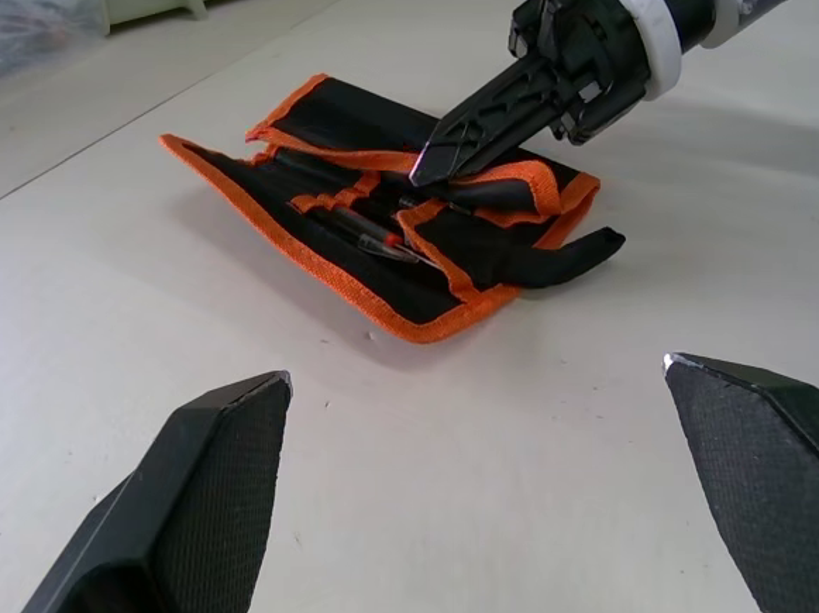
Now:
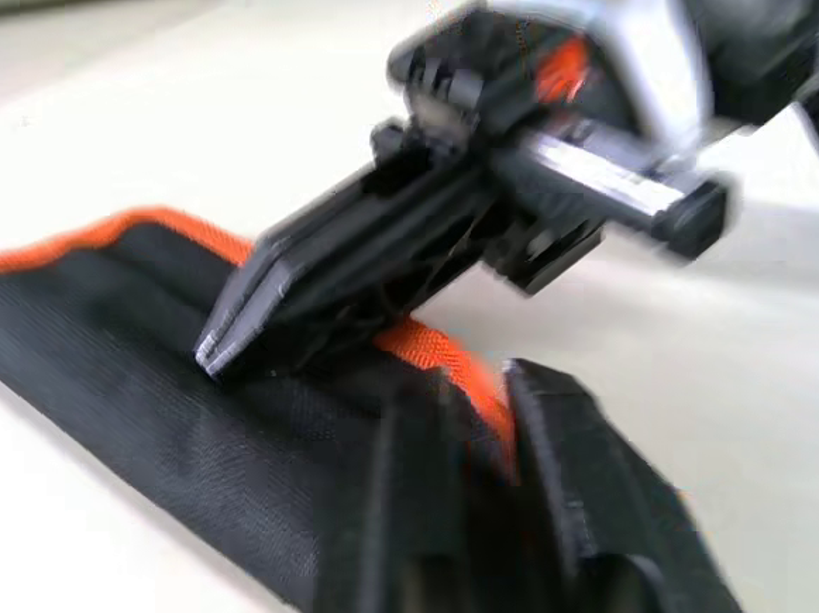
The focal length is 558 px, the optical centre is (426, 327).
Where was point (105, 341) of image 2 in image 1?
[344, 129]
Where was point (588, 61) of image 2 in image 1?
out of view
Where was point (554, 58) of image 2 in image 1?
out of view
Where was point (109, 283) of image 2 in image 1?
[342, 110]
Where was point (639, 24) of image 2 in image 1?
out of view
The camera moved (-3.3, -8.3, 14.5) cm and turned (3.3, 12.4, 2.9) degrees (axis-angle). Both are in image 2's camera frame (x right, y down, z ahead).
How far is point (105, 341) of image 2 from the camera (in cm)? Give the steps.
In image 1: (344, 129)
Lens distortion: small
Corrected for the turn = (344, 129) rotated by (-3.3, -12.4, -2.9) degrees = (208, 162)
Shift in y = 162 − 341 = -179 px
Pixels from centre = 162 − 327 = -165 px
Depth = (focal length × move down − pixels from centre × move ahead) / shift = (558 × (-8.3) − (-165) × 14.5) / (-179) = (-4631.4 − (-2392.5)) / (-179) = -2238.9 / (-179) = 12.5 cm
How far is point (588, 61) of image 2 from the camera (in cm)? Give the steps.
In image 1: out of view, so can't triangulate
Depth ≈ 11.7 cm
